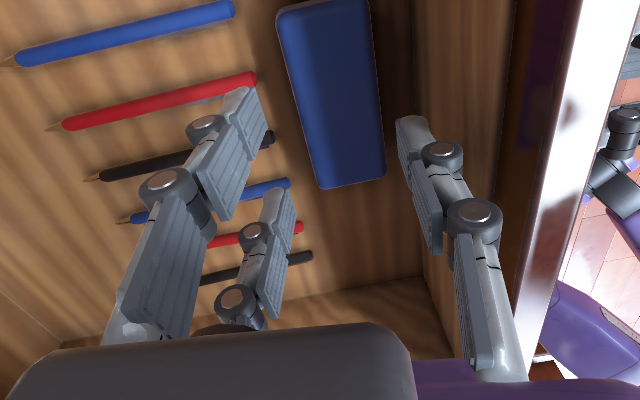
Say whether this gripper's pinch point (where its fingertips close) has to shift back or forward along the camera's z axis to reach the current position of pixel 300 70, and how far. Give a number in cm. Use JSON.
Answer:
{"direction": "forward", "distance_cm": 3.3}

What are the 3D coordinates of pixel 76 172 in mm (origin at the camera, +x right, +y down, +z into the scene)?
(-173, -20, 251)

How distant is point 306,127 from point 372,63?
5.1 cm

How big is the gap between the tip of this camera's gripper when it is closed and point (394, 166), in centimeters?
12.2

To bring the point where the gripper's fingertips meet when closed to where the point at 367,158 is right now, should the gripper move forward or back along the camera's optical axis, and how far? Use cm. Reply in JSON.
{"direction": "forward", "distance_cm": 6.8}

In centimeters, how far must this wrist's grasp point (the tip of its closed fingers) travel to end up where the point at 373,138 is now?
7.0

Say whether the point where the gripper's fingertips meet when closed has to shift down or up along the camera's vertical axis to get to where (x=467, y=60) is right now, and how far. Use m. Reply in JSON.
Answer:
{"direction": "up", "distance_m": 0.042}

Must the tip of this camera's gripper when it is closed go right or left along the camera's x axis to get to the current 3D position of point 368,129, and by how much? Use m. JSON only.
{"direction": "right", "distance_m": 0.022}

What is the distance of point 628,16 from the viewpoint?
88 mm

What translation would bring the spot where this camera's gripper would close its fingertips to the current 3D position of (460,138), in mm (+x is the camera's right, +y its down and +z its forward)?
(58, -16, 11)

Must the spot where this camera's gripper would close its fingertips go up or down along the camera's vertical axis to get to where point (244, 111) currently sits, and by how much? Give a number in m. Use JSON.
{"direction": "up", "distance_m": 0.021}

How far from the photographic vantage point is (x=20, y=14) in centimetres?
19.1

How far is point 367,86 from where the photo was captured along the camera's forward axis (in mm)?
194

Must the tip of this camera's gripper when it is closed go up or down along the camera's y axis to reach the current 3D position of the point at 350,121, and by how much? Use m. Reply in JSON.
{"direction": "up", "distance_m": 0.033}

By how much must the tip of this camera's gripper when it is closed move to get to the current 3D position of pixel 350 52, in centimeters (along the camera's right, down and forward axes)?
(0.9, -6.4, 2.9)

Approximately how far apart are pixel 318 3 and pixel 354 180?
10.5 centimetres

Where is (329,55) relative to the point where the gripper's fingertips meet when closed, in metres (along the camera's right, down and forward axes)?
(-0.002, -0.062, 0.029)

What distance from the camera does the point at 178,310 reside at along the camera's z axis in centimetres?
7.7

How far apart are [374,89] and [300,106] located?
0.139ft

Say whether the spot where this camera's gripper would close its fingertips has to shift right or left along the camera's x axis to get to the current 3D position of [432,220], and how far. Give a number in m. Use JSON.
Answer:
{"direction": "right", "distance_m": 0.028}
